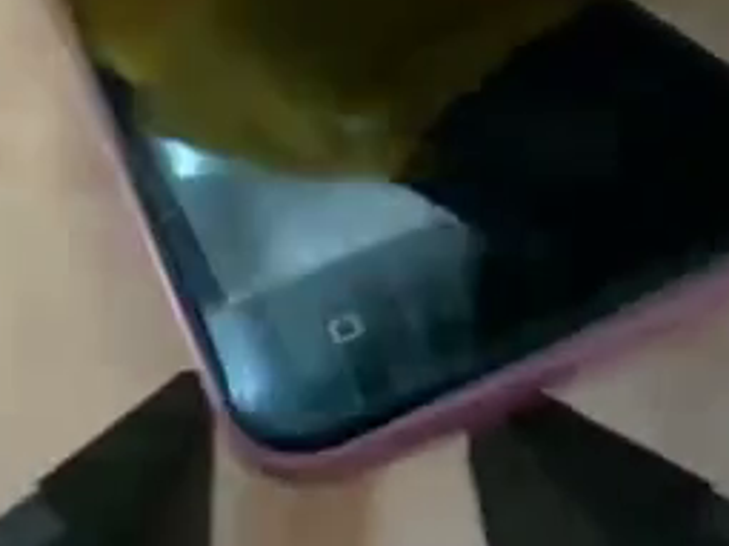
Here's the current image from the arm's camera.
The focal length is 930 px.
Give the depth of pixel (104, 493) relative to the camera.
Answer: 7 centimetres
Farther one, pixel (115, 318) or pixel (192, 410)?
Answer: pixel (115, 318)
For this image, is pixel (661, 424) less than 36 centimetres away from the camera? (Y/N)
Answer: Y
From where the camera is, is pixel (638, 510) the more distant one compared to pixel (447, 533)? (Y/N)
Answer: N
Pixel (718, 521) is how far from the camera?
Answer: 7 centimetres
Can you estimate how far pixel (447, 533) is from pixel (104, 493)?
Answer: 8 centimetres
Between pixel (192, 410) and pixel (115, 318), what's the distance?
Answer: 7 centimetres
